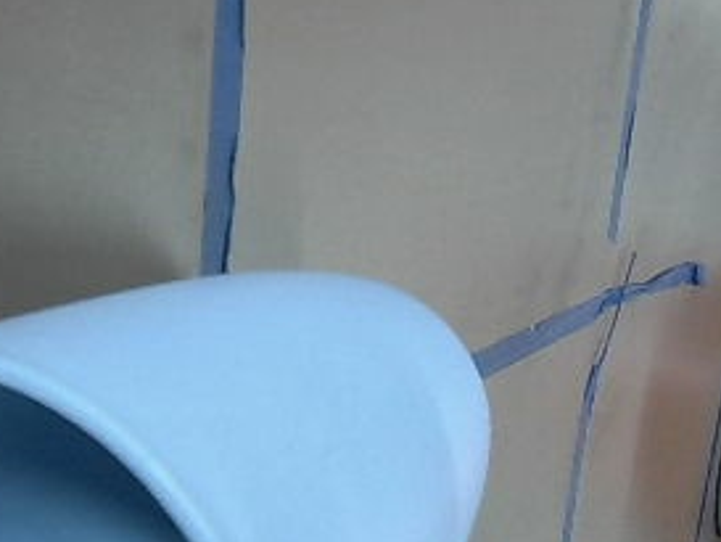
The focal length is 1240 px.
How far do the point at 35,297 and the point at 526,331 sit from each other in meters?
0.228

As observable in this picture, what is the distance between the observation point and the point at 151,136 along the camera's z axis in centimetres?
21.8

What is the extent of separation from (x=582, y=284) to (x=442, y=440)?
0.265 m

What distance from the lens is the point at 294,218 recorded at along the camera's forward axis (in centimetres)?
26.5

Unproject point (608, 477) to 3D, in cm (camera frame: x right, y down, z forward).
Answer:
(10.3, 8.6, 51.7)

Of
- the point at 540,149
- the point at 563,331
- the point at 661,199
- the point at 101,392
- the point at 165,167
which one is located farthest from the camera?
the point at 661,199

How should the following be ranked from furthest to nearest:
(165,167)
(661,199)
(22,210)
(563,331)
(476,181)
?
1. (661,199)
2. (563,331)
3. (476,181)
4. (165,167)
5. (22,210)

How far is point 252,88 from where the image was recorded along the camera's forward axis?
9.54 inches

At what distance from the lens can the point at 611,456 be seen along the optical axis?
0.515 metres

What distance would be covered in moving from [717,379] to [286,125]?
0.463 m

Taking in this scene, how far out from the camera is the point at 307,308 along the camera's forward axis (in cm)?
17.7

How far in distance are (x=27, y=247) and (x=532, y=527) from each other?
28.9 centimetres

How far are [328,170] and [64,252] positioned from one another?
84mm

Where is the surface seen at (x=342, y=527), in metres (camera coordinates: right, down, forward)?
(-0.002, 0.031, 0.149)

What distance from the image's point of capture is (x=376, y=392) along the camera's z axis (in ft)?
0.561

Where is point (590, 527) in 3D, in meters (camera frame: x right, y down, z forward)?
(0.094, 0.105, 0.508)

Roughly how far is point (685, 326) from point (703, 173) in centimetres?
7.4

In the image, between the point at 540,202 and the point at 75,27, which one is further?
the point at 540,202

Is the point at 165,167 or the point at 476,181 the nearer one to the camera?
the point at 165,167

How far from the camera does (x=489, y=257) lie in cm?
36.2

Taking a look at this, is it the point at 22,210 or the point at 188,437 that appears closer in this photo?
the point at 188,437

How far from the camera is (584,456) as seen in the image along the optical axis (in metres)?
0.481

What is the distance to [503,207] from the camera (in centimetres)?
36.3
